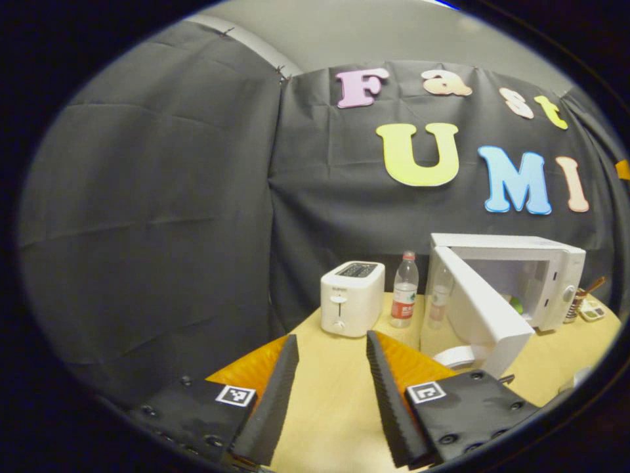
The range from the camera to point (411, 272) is 51 centimeters.
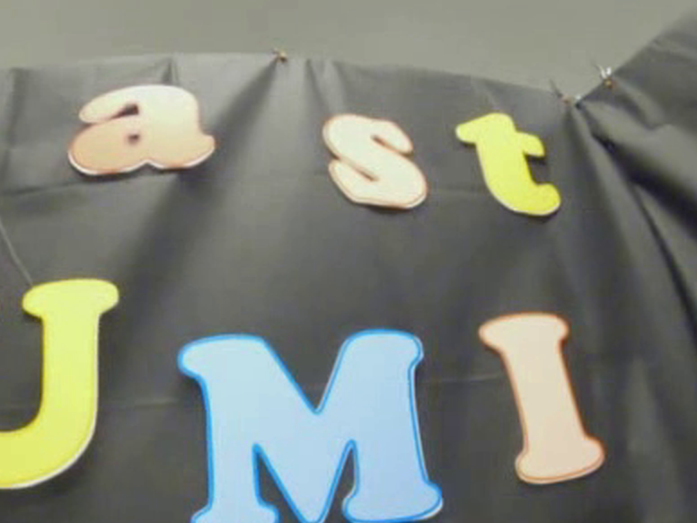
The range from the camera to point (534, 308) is 103 centimeters.
